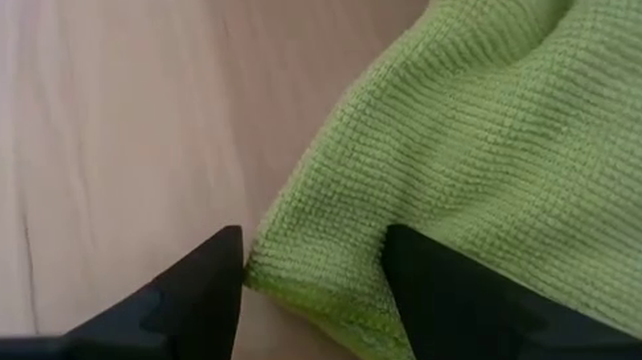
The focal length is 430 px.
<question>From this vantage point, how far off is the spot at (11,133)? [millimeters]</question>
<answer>around 101 millimeters</answer>
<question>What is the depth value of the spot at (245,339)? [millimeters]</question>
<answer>around 98 millimeters</answer>
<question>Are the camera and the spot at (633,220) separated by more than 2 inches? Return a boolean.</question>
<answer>true</answer>
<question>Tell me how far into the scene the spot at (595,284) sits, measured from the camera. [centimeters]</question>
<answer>around 10.0 centimeters</answer>
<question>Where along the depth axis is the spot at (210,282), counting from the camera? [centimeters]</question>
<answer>around 7.4 centimeters</answer>
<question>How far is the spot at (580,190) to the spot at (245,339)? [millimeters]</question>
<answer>around 82 millimeters</answer>
